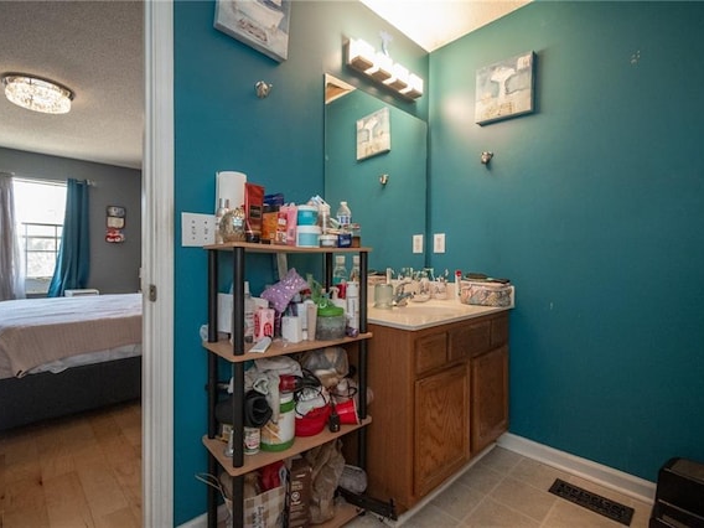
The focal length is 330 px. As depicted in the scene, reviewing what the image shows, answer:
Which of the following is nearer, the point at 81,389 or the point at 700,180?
the point at 700,180

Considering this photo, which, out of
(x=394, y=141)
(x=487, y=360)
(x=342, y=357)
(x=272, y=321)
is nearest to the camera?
(x=272, y=321)

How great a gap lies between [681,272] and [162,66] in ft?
7.44

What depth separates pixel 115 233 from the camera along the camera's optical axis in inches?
201

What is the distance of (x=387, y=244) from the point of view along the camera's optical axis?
2098 millimetres

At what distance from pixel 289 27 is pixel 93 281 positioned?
5172 millimetres

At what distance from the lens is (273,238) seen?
1.21 m

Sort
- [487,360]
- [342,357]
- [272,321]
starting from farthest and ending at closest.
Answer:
1. [487,360]
2. [342,357]
3. [272,321]

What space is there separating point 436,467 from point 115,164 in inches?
234

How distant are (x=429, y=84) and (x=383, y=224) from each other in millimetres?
1116

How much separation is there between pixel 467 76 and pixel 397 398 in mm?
2017

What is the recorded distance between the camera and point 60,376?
2.12 m

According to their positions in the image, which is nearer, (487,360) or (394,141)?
(487,360)

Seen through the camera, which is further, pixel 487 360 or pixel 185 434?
pixel 487 360

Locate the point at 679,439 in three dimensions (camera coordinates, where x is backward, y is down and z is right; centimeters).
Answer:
(-151, 77, 144)

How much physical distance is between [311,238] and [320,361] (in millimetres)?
537

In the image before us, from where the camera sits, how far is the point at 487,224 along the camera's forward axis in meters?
2.10

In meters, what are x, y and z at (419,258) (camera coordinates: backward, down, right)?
(-2.30, -0.04, 0.46)

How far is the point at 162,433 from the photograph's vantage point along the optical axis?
46.6 inches

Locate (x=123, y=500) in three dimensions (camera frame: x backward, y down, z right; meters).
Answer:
(-1.53, 1.11, -1.08)

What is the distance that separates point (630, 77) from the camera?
1.63 m

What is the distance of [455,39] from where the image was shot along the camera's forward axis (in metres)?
2.23

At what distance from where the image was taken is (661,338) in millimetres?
1560
